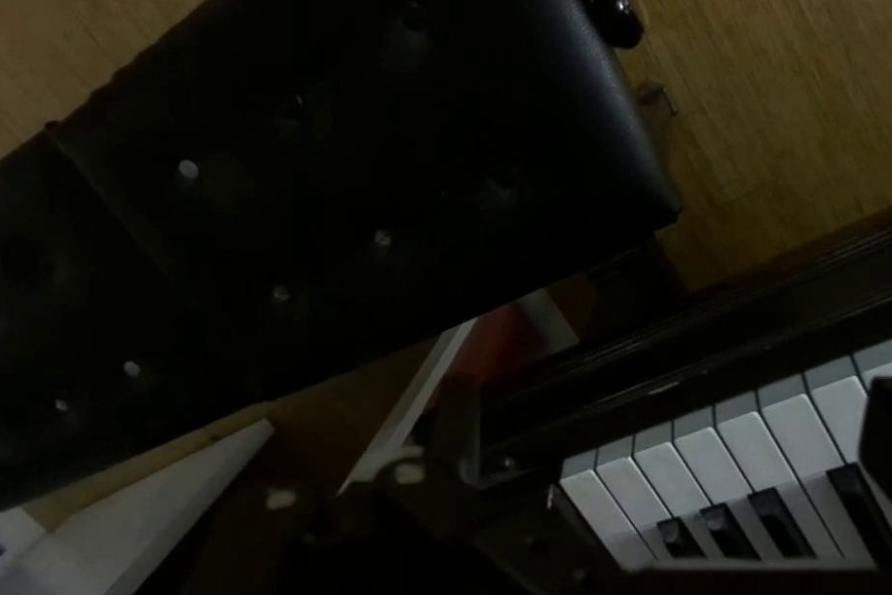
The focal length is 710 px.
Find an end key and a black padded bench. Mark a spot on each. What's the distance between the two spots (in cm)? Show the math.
End key: at (593, 500), depth ≈ 39.3 cm
Black padded bench: at (312, 163), depth ≈ 63.5 cm
Difference in the image plane ≈ 33.2 cm
Depth difference = 63.5 − 39.3 = 24.2 cm
Total distance = √(difference in the image plane² + depth difference²) = √(33.2² + 24.2²) = 41.1 cm
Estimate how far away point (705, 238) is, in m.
1.085
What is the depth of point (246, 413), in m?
1.413
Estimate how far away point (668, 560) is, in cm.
40.3
